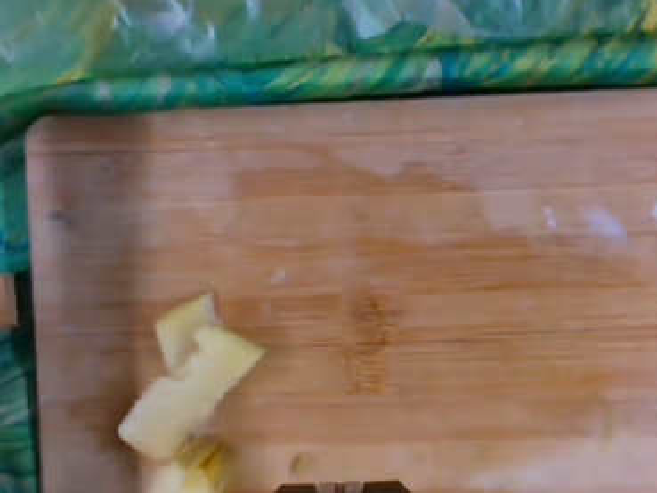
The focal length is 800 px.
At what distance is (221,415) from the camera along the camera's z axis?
316mm

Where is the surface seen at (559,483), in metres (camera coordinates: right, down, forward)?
(0.091, 0.093, 0.311)

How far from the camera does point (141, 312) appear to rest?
0.32 metres

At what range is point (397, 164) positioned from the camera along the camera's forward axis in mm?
316

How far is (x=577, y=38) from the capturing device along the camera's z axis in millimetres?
309

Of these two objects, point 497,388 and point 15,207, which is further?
point 15,207

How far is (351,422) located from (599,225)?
12.4cm

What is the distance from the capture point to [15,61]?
1.105 ft

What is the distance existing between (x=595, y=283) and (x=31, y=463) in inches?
9.42

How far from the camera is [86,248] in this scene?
1.054ft

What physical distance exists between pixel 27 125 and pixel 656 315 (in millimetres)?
256

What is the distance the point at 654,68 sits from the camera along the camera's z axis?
30.3 cm

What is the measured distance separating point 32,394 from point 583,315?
22.4 centimetres

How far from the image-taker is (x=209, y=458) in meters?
0.31

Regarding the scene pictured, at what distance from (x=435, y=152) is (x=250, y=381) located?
11.6 cm

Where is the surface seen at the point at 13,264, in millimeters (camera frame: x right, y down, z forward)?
(-131, 8, 339)

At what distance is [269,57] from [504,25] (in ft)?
0.31

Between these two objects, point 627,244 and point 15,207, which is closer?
point 627,244

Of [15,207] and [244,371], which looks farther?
[15,207]

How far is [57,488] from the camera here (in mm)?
319

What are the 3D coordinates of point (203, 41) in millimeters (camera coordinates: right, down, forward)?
(-51, -83, 333)
